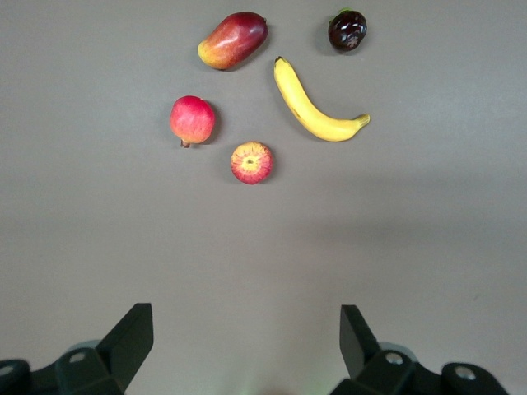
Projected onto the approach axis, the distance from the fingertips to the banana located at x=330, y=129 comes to 39.5 cm.
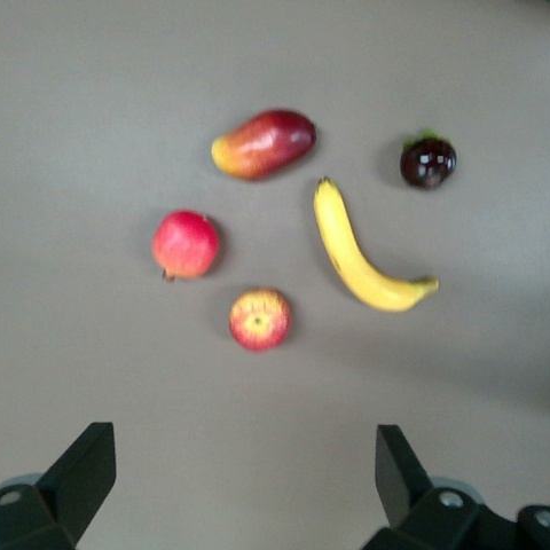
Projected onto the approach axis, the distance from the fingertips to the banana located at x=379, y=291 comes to 36.3 cm.
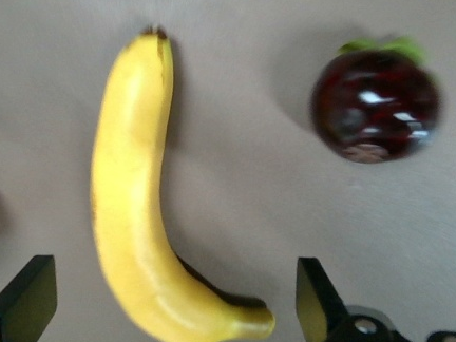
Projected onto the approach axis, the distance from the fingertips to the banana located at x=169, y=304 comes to 5.9 cm.
